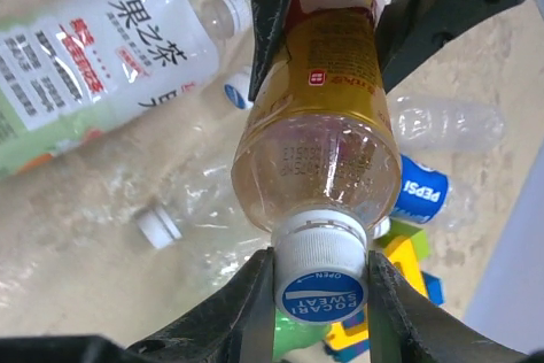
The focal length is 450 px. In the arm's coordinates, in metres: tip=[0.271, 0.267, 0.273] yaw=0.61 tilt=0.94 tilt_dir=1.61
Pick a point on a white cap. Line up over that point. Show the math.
White cap: pixel (319, 245)
Going straight down, the gripper lands at: (322, 263)
Error right in the image ≈ -0.010 m
Error up in the image ≈ 0.009 m
Image right, in the arm's axes = (cos(yaw), sin(yaw)) = (cos(0.61), sin(0.61)) = (0.820, 0.573)
Image up, in the arm's axes = (-sin(yaw), cos(yaw)) = (-0.573, 0.820)
Move = error right × image right + error up × image up = -0.010 × (0.820, 0.573) + 0.009 × (-0.573, 0.820) = (-0.013, 0.002) m
Target = tip + move = (0.271, 0.267) + (-0.013, 0.002) = (0.258, 0.269) m
Distance to move = √((-0.013)² + 0.002²) = 0.013 m
Lined up already (within 0.02 m)? 0.013 < 0.02, so yes
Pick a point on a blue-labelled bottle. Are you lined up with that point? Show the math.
Blue-labelled bottle: pixel (428, 197)
Going straight down, the gripper lands at: (322, 263)
Error right in the image ≈ 0.296 m
Error up in the image ≈ -0.014 m (as if seen from straight overhead; perspective puts the point's pixel above the landing spot)
Image right, in the arm's axes = (cos(yaw), sin(yaw)) = (cos(0.61), sin(0.61)) = (0.820, 0.573)
Image up, in the arm's axes = (-sin(yaw), cos(yaw)) = (-0.573, 0.820)
Move = error right × image right + error up × image up = 0.296 × (0.820, 0.573) + (-0.014) × (-0.573, 0.820) = (0.251, 0.158) m
Target = tip + move = (0.271, 0.267) + (0.251, 0.158) = (0.522, 0.425) m
Distance to move = √(0.251² + 0.158²) = 0.297 m
Lined up (within 0.02 m)? 0.297 ≥ 0.02, so no
